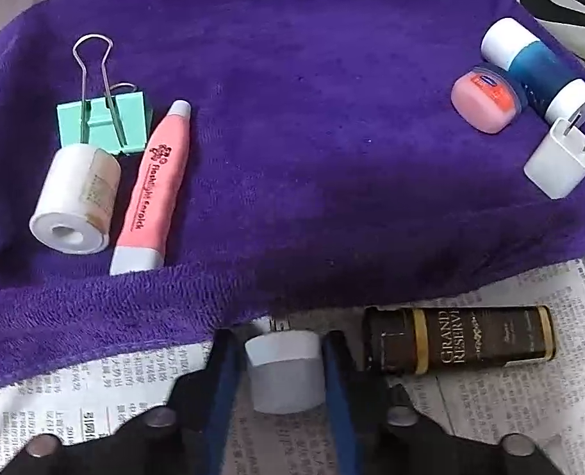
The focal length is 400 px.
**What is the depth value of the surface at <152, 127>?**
0.164 meters.

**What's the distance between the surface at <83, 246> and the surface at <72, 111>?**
0.064 meters.

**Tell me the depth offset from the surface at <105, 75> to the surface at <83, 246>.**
-0.058 meters.

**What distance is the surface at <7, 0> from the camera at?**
0.195 meters.

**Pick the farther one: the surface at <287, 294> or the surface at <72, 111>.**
The surface at <72, 111>.

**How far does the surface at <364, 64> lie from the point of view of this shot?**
0.200 meters.

